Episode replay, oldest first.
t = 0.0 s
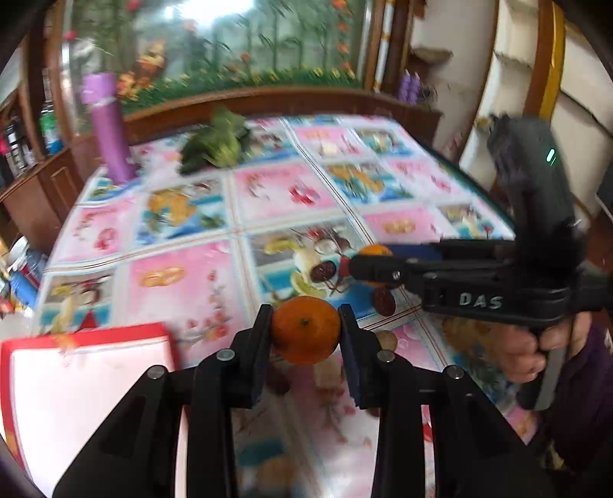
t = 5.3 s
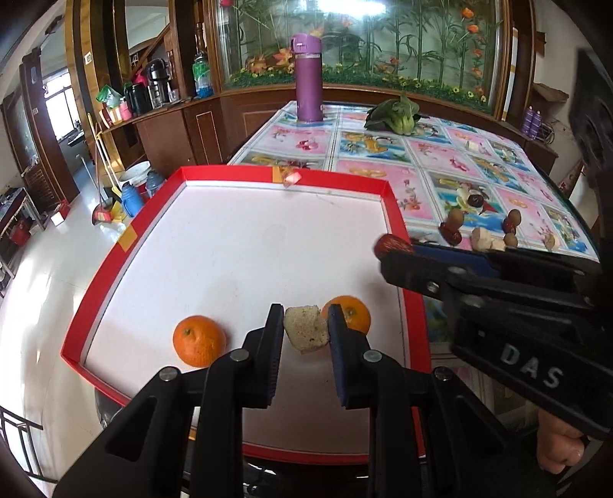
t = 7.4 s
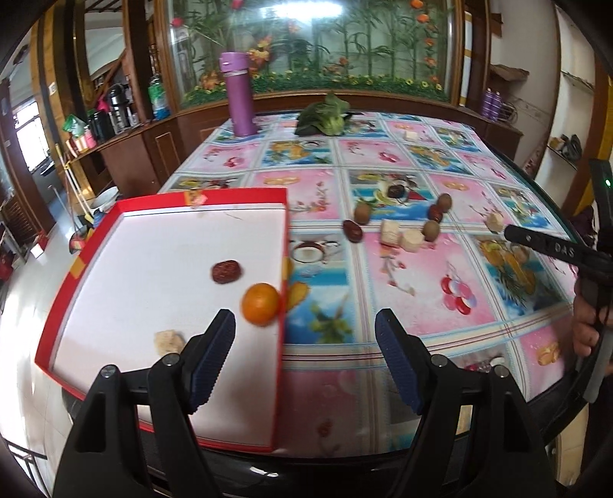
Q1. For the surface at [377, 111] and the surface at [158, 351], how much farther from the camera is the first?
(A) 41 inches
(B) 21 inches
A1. (A)

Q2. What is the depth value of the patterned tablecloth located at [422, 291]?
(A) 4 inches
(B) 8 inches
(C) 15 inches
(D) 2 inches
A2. (B)

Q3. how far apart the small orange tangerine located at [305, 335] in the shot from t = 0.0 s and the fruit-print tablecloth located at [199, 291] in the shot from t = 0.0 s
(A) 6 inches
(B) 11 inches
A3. (A)

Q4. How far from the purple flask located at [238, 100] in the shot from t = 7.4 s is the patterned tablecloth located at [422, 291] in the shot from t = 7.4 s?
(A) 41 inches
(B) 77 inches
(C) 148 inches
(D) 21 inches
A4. (D)

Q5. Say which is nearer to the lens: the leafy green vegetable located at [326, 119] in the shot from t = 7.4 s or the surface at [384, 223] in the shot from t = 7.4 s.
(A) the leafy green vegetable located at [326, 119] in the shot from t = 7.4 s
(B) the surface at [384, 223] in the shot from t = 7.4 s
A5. (B)

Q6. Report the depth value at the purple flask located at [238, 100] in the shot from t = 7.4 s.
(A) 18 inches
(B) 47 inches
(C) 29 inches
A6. (A)

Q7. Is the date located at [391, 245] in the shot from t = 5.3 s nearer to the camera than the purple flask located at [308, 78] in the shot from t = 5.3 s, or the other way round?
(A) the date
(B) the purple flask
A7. (A)

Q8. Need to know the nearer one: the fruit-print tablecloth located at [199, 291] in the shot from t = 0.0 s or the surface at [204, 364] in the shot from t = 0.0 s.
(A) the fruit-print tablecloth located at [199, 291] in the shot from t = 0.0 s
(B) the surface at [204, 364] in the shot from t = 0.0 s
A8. (B)

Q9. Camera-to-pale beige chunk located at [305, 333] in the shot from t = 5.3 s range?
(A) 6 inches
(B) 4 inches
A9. (B)

